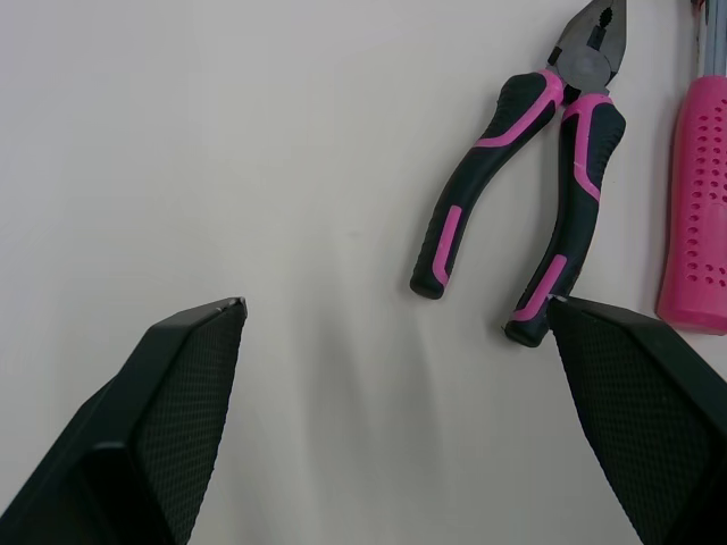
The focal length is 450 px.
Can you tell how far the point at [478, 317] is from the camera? Its depth is about 0.163 m.
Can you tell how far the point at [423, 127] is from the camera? Its depth is about 0.183 m.
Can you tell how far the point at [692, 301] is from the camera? Its depth is about 0.153 m.
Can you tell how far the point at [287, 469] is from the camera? Its depth is about 0.159 m.
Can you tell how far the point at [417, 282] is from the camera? Its depth is about 0.149 m.
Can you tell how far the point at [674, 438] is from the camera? Its depth is about 0.061 m.
